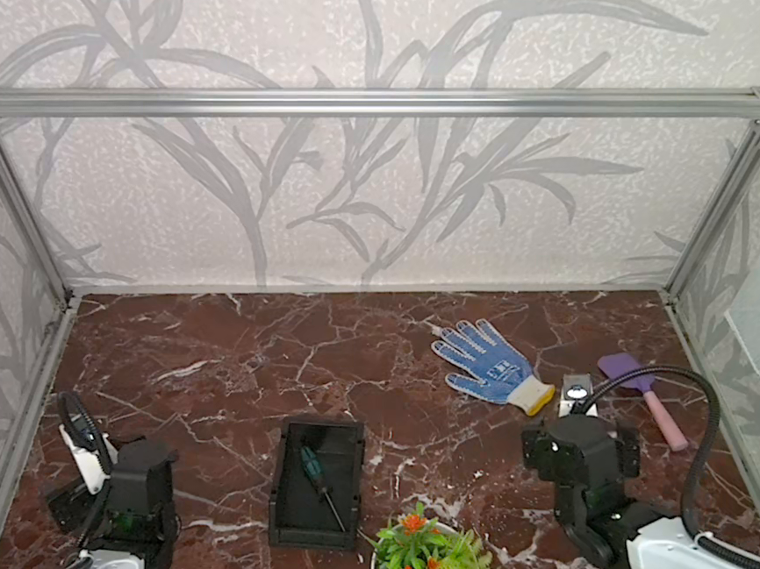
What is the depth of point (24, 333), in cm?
116.4
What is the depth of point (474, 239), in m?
1.197
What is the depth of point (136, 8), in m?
0.880
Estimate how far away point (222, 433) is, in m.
1.034
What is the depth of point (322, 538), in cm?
91.3
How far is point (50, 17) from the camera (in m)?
0.884
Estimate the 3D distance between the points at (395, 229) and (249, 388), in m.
0.392
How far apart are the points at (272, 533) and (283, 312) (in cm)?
45.8
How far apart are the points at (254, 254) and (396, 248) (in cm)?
26.6
